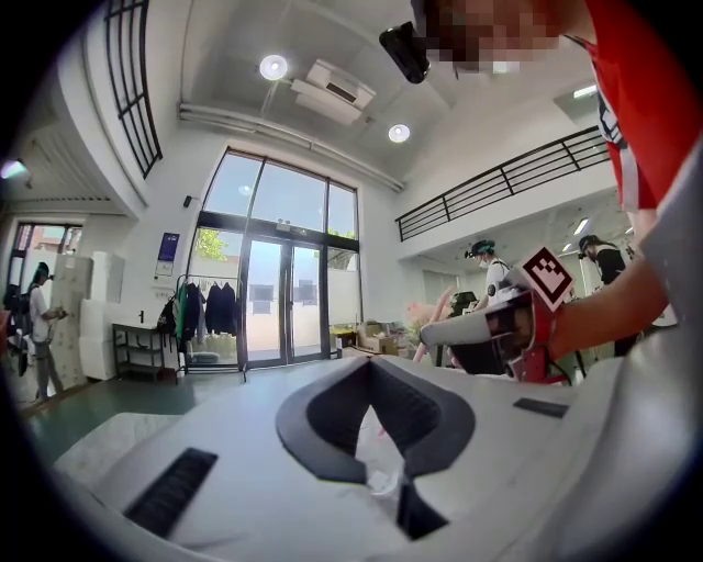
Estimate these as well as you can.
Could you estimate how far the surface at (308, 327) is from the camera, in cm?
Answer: 311.7
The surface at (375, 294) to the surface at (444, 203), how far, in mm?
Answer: 2885
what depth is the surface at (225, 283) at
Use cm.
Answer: 228.7
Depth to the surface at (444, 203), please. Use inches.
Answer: 144.9
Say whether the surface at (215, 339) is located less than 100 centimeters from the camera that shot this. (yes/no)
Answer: no
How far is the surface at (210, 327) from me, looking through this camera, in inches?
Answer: 79.1
